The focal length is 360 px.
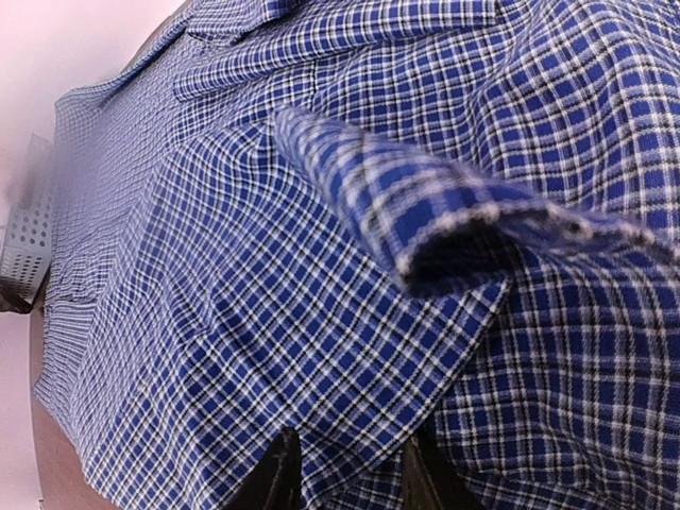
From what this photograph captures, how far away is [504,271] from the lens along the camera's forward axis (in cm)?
7.5

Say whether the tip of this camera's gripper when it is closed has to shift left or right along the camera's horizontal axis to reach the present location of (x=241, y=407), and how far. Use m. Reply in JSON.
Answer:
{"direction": "left", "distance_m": 0.032}

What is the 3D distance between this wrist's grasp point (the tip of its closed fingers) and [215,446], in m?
0.041

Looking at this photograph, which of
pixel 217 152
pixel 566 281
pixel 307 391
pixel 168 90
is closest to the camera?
pixel 566 281

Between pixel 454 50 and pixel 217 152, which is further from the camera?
pixel 217 152

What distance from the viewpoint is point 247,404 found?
96mm

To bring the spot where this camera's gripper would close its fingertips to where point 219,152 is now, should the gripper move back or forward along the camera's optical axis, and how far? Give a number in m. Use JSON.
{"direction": "forward", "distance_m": 0.045}

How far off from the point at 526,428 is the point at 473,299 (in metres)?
0.036

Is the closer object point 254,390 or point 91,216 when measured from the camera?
point 254,390

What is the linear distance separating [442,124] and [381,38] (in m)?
0.042

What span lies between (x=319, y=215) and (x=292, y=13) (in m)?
0.102

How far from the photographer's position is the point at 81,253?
292 millimetres

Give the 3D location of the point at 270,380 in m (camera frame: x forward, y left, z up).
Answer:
(0.096, 0.021, -0.036)

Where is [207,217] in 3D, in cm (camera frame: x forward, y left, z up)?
(13.5, 5.4, 1.4)

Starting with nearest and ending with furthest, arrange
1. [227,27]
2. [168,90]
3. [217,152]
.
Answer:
[217,152] → [227,27] → [168,90]

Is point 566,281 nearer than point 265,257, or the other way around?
point 566,281

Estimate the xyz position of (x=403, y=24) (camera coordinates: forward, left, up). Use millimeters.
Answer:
(107, -20, 79)

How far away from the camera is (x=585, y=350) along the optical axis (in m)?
0.063

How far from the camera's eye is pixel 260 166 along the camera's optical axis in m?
0.126

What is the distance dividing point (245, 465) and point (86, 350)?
5.47 inches

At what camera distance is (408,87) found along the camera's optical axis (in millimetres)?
113

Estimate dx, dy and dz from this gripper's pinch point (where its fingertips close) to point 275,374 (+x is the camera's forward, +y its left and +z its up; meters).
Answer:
(0.005, 0.021, 0.020)

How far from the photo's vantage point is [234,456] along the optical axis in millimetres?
91

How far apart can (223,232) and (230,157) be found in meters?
0.030

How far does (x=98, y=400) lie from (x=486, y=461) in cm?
16.7

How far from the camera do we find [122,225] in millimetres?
235

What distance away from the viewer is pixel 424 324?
0.273 ft
